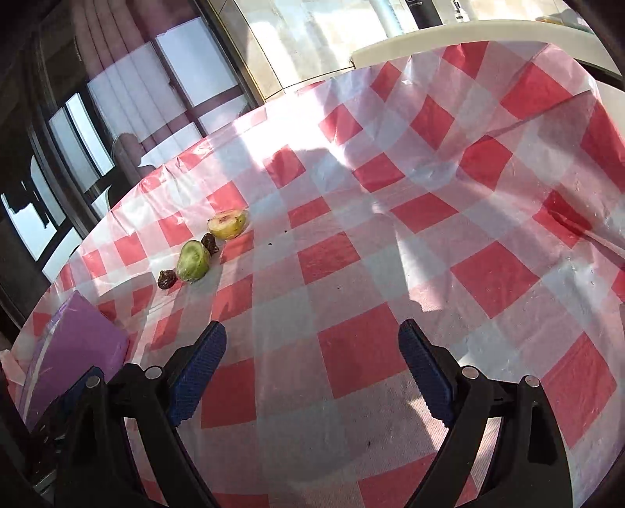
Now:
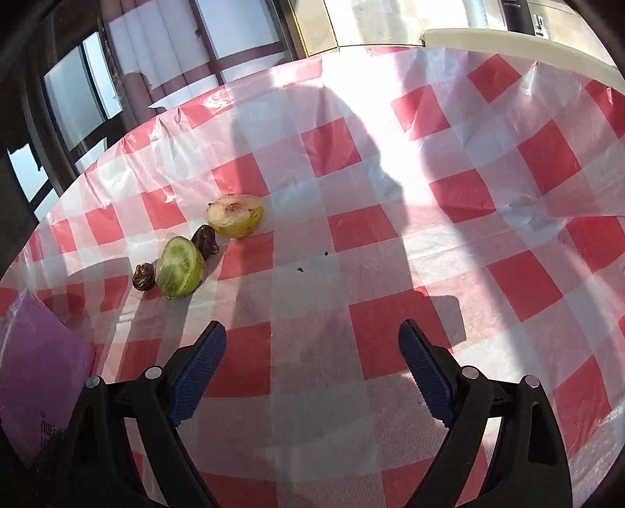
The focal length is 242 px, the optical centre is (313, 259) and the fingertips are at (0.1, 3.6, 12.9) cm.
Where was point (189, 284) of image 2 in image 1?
[200, 268]
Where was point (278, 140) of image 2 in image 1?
[247, 168]
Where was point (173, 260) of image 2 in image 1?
[188, 256]
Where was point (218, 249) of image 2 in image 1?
[218, 249]
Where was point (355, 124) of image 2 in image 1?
[296, 147]
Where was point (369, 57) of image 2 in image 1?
[297, 97]
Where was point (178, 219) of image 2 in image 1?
[187, 236]
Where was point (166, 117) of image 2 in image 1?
[170, 164]
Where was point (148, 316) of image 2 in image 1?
[172, 301]
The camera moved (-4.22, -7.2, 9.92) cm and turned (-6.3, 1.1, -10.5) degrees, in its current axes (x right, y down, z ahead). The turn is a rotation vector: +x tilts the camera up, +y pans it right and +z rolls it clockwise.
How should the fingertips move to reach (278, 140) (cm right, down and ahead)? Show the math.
Match in image 1: (247, 168)
Lens distortion: too large to triangulate
Depth ≈ 23.8 cm
Right of the camera ≈ -3.9 cm
Down from the camera ≈ -13.0 cm
Offset = (right, down, depth) - fingertips = (-3.9, -13.0, 23.8) - (0.1, 3.6, 12.9) = (-4.0, -16.6, 10.9) cm
Would closing now pinch that exact spot? no
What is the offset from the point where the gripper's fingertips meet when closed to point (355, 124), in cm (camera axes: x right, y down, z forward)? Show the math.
Match in image 1: (296, 147)
Lens distortion: too large to triangulate
Depth ≈ 22.9 cm
Right of the camera ≈ 4.5 cm
Down from the camera ≈ -14.6 cm
Offset = (right, down, depth) - fingertips = (4.5, -14.6, 22.9) - (0.1, 3.6, 12.9) = (4.4, -18.2, 10.0) cm
Would closing now pinch that exact spot? no
